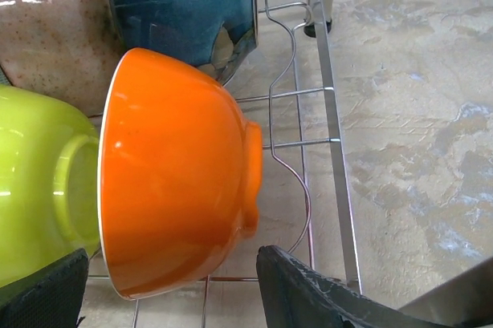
Operator: I need to know which of the tan speckled bowl seen at x=57, y=46 and the orange bowl seen at x=180, y=144 is farther from the camera. Return JSON.
Robot: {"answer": "tan speckled bowl"}
Operator: Looking at this photo, is the yellow-green bowl seen at x=2, y=176 or the dish rack seen at x=332, y=140 farther from where the picture was taken? Return JSON.
Robot: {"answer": "dish rack"}
Operator: In the actual world, the tan speckled bowl seen at x=57, y=46 is how far from the dish rack seen at x=332, y=140? (Unit: centimetres) Return JSON.
Robot: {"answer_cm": 19.3}
